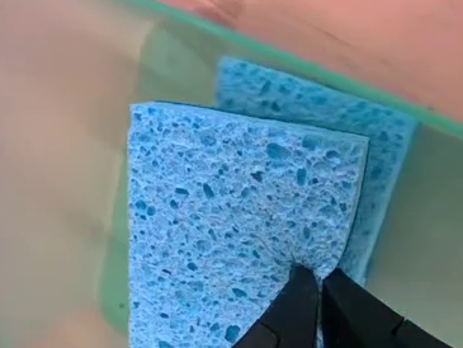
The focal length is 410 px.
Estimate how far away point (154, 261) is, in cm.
12.4
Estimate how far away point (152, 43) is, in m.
0.174
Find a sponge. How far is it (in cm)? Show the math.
Pixel: (245, 182)
Opposite edges: (130, 238), (346, 238)
Span in pixels = 346 - 130 = 216 px
True span ≈ 6.5 cm
Distance = focal length × true span / span in pixels = 410 × 6.5 / 216 = 12.3 cm
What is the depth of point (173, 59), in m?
0.171
